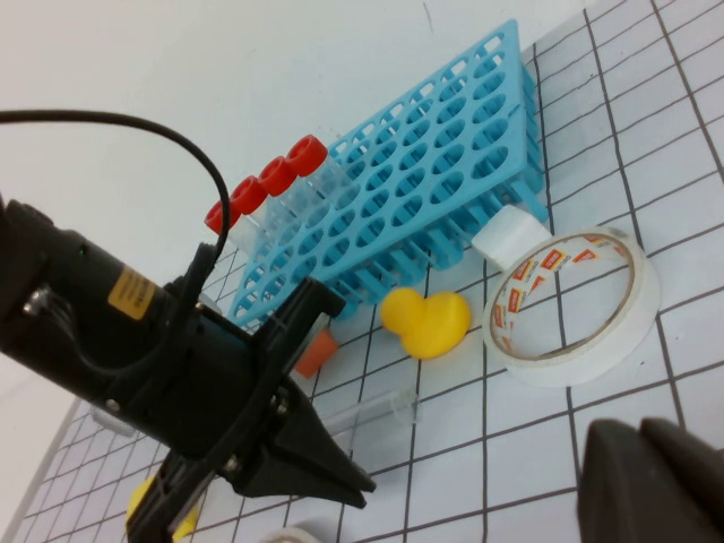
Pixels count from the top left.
Measure the width of the yellow duck from the image. Reply in plain English. A grasp on the yellow duck requires a jaw opening of about 1.5 inches.
What is the maximum extent of the yellow duck? Reply in plain English. The physical length of the yellow duck comes to roughly 2.1 inches.
Quick one: depth of the blue rack? Reply in plain English. In this image, the depth of the blue rack is roughly 17.4 inches.
i need the depth for the yellow duck
Reply in plain English. The depth of the yellow duck is 16.0 inches.
